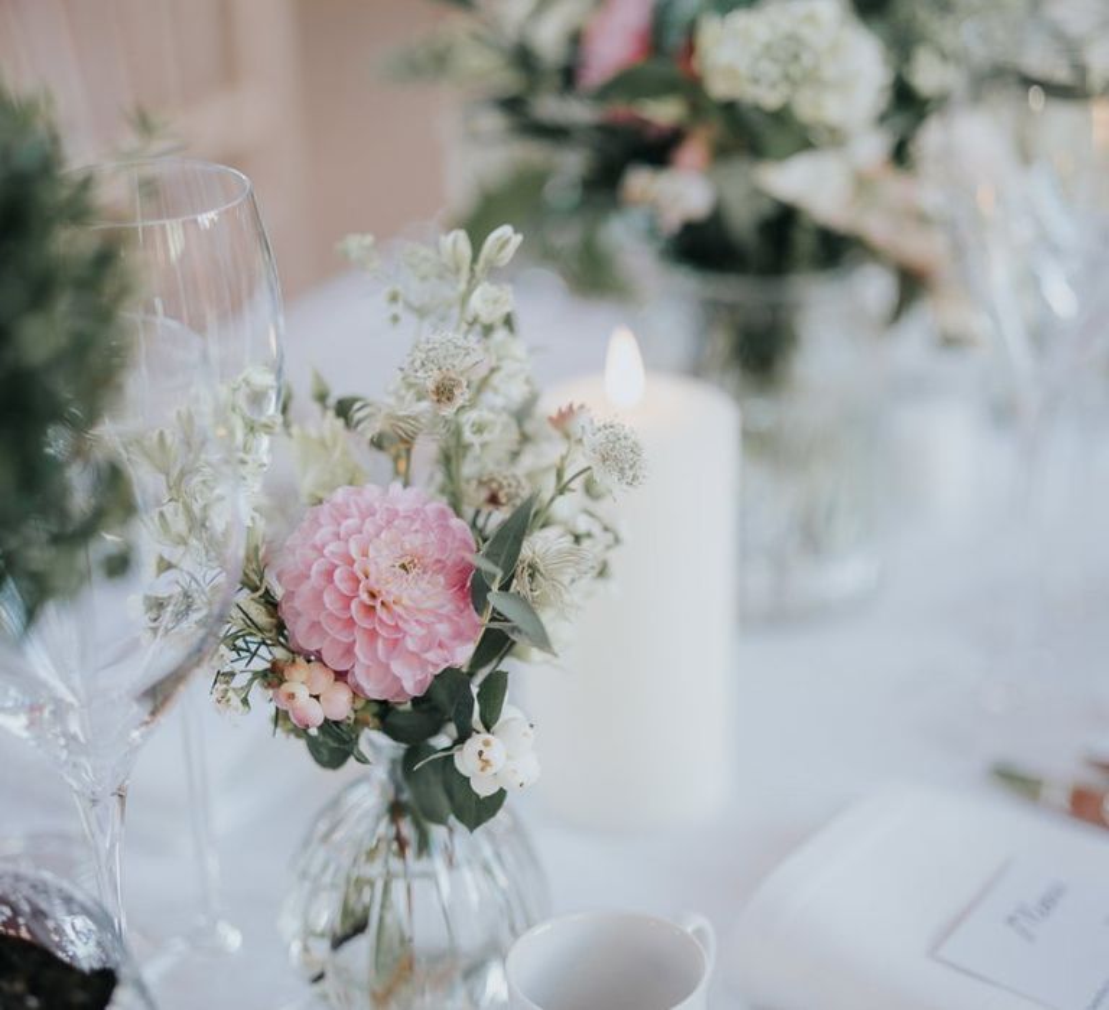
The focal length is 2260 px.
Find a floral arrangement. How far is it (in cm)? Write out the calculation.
Pixel: (431, 543)
Endpoints: (413, 811), (504, 227)
Apparent span = √((504 − 413)² + (811 − 227)²) = 591 px
Actual span ≈ 16.3 cm
Distance from the camera = focal length × actual span ÷ apparent span = 2260 × 16.3 ÷ 591 = 62.3 cm
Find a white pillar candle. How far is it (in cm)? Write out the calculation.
Pixel: (653, 616)
Endpoints: (627, 828), (679, 378)
Apparent span = √((679 − 627)² + (828 − 378)²) = 453 px
Actual span ≈ 16.0 cm
Distance from the camera = focal length × actual span ÷ apparent span = 2260 × 16.0 ÷ 453 = 79.8 cm
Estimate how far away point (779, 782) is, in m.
0.834
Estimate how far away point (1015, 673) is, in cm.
90.0
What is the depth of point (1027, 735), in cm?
86.3
